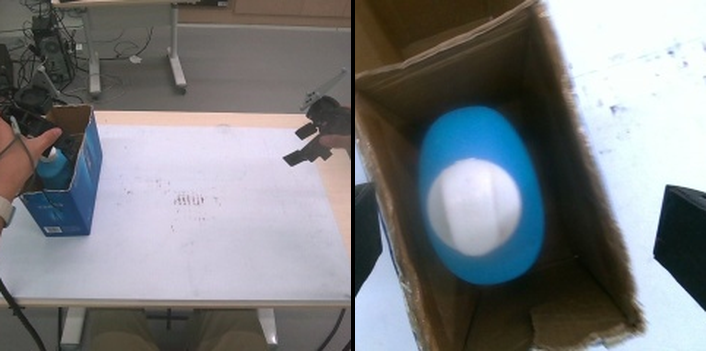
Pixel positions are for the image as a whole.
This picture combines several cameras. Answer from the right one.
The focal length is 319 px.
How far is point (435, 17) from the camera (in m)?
0.287
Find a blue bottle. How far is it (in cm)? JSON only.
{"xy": [481, 204], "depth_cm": 11.1}
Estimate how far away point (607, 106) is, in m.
0.299
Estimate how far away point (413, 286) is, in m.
0.145
